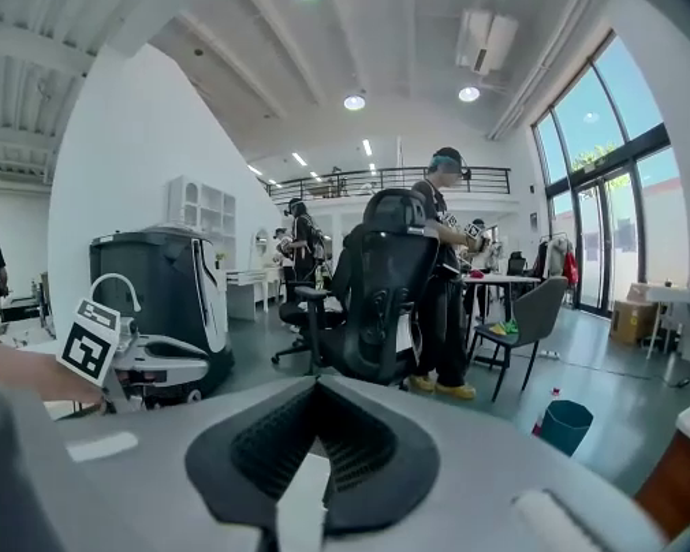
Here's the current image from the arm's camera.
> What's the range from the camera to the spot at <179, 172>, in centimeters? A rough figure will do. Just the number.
174
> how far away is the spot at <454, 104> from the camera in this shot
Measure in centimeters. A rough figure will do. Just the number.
416
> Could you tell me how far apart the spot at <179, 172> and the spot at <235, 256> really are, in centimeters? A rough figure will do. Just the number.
129
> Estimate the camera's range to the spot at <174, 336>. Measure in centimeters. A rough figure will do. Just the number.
76
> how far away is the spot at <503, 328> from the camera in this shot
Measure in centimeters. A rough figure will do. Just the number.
113
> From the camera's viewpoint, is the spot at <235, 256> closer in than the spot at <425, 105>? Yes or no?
yes
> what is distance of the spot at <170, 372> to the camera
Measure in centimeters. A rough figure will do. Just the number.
18
